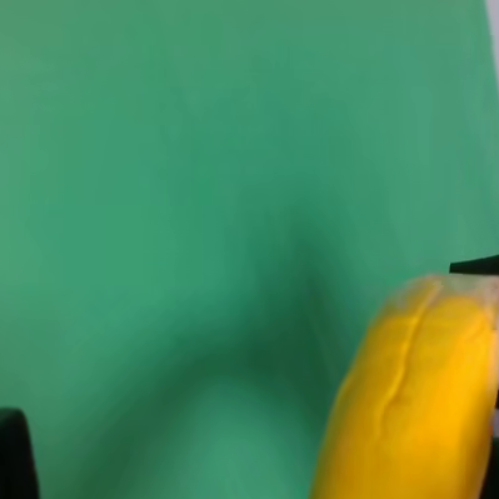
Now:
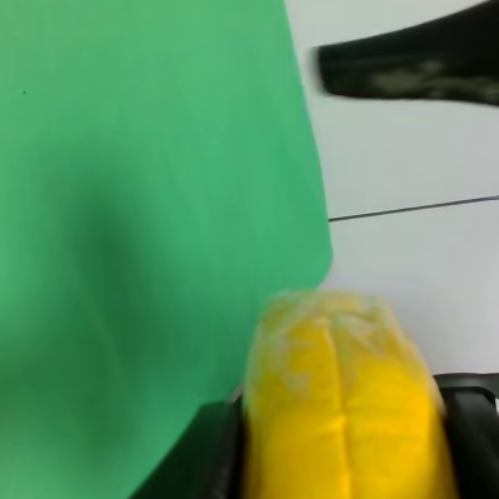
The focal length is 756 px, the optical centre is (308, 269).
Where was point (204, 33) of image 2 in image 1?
[422, 106]
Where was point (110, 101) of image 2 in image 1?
[342, 163]
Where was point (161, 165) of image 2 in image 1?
[380, 218]
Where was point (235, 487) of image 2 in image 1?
on the gripper
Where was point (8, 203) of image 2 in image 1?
[263, 240]
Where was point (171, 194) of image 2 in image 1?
[387, 243]
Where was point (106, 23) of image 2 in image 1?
[343, 99]
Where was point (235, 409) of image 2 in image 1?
on the gripper
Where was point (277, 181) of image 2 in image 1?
[481, 240]
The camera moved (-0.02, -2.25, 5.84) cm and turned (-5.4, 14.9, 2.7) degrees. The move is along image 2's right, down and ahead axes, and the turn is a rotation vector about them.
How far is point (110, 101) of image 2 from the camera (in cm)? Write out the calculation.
Match in image 1: (342, 163)
Lens distortion: small
Without the rotation = (342, 163) rotated by (5.4, -14.9, -2.7) degrees = (134, 89)
Parallax in x = 134 - 110 = 24 px
Pixels from centre = 134 - 308 = -174 px
Depth = (focal length × move right - pixels from centre × move ahead) / parallax = (756 × (-0.02) - (-174) × 5.84) / 24 = (-15.12 - (-1016.16)) / 24 = 1001.04 / 24 = 41.7 cm
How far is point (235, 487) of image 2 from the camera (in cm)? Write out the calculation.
Match in image 1: it moves with the camera, so can't triangulate
Estimated depth ≈ 11.2 cm
